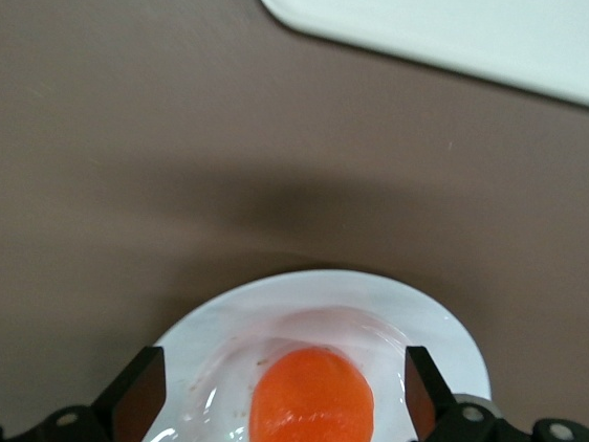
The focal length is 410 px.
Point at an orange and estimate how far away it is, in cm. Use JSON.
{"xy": [311, 400], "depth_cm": 21.8}
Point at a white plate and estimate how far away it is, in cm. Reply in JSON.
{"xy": [367, 316], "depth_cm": 24.5}
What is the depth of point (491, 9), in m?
0.220
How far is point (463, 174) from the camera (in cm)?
24.5
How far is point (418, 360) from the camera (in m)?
0.135
